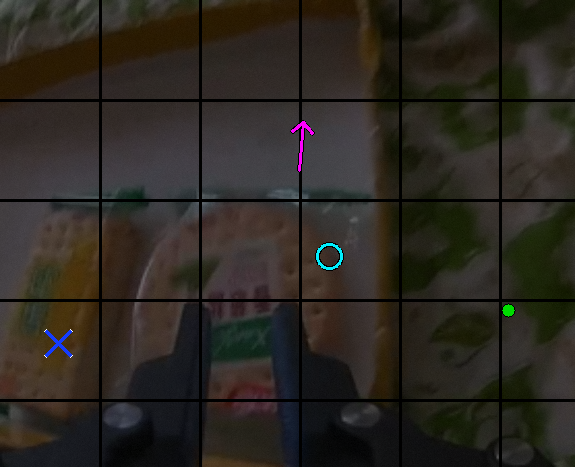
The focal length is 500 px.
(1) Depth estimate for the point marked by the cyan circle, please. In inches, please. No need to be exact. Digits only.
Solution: 7
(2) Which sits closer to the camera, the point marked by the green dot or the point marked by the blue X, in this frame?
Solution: point marked by the green dot
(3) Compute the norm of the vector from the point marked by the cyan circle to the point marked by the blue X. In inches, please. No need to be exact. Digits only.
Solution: 4
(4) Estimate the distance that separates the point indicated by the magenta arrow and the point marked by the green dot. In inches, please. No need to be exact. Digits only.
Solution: 4
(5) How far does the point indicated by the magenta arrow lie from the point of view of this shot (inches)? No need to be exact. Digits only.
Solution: 8
